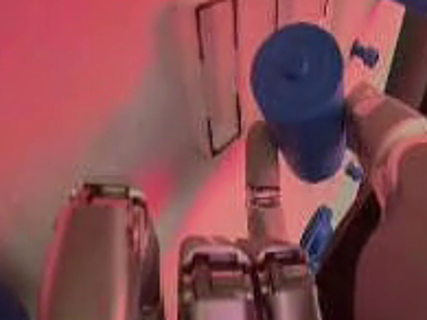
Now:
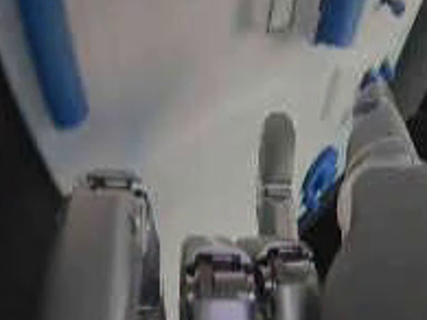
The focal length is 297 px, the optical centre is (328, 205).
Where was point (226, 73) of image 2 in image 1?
[179, 202]
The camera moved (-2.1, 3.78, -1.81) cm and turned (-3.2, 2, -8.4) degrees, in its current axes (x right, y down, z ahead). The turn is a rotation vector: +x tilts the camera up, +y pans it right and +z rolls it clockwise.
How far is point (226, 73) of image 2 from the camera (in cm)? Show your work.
In image 1: (179, 202)
Lens distortion: too large to triangulate
Estimated depth ≈ 15.0 cm
